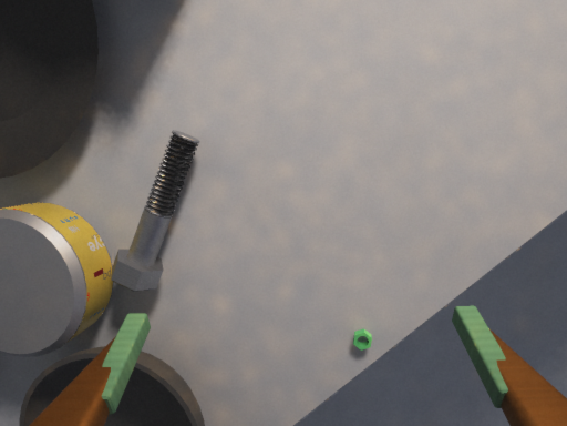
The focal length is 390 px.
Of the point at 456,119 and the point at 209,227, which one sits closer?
the point at 456,119

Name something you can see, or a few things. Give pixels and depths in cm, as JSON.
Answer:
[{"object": "can", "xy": [49, 277], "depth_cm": 20.8}, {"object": "bowl", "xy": [137, 396], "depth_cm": 24.9}, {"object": "nut", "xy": [360, 344], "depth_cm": 22.5}, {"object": "bolt", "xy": [155, 217], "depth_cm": 21.1}]

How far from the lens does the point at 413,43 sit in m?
0.199

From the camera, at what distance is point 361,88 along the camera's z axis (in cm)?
20.6

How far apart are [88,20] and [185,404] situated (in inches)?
8.13

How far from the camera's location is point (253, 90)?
21.3 centimetres

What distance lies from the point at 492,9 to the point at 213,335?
23.2cm

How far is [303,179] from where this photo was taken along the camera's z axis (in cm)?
21.7

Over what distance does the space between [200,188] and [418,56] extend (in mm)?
136

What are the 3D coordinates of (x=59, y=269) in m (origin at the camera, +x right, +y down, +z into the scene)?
(-0.118, 0.029, 0.206)

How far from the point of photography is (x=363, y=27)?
0.201 metres

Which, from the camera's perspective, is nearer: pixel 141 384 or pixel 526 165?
pixel 526 165

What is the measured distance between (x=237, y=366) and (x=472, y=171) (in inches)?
6.91

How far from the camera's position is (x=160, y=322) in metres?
0.243

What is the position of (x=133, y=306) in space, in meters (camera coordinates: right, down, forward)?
(-0.093, 0.058, 0.244)

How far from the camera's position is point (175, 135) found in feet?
0.675

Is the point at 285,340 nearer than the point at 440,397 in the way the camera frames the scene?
Yes

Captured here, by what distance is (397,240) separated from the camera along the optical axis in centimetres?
21.6
